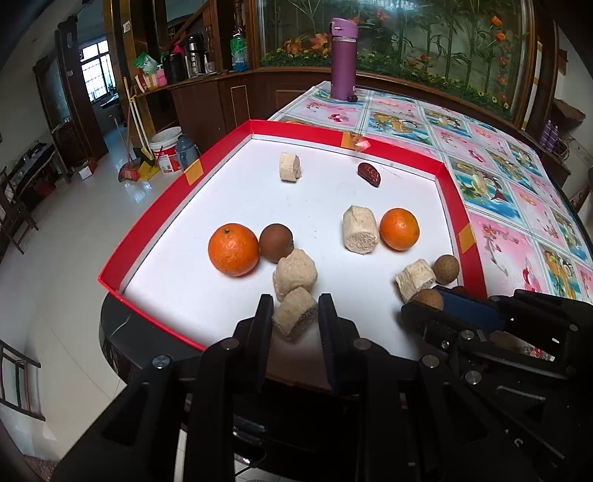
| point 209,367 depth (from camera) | 2.5 inches |
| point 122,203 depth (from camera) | 56.9 inches |
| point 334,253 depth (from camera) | 6.5 inches |
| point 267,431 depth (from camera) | 3.7 inches |
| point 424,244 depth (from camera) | 6.8 inches |
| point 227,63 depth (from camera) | 43.0 inches |
